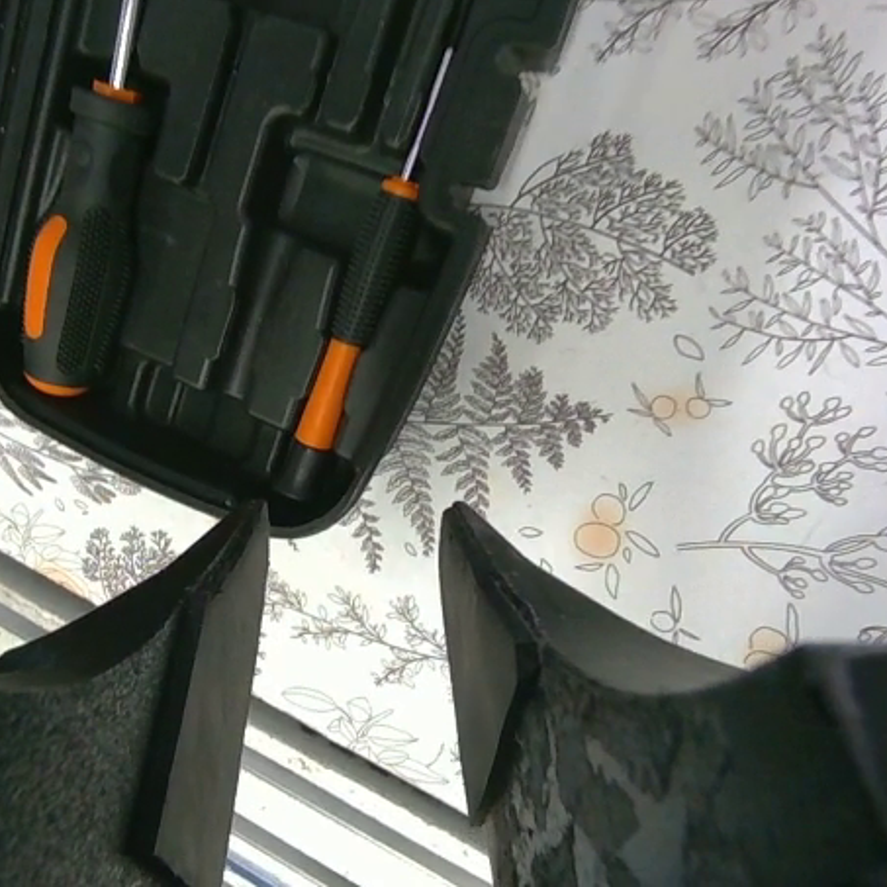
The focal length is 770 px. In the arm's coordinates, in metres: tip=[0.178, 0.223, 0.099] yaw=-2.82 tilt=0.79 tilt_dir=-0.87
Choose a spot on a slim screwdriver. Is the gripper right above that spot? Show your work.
Slim screwdriver: at (384, 241)
Where the gripper would land: (461, 443)
Offset right in the picture ≈ -0.016 m
Offset up in the picture ≈ 0.058 m
Picture right, in the arm's axes = (cos(yaw), sin(yaw)) = (cos(-2.82), sin(-2.82)) = (-0.949, -0.316)
Picture up, in the arm's axes = (-sin(yaw), cos(yaw)) = (0.316, -0.949)
Move = offset right × picture right + offset up × picture up = -0.016 × (-0.949, -0.316) + 0.058 × (0.316, -0.949) = (0.034, -0.050) m
Target = tip + move = (0.178, 0.223) + (0.034, -0.050) = (0.212, 0.173) m
Length of the move = √(0.034² + (-0.050)²) = 0.060 m
Lined up (within 0.02 m)? 0.060 ≥ 0.02, so no
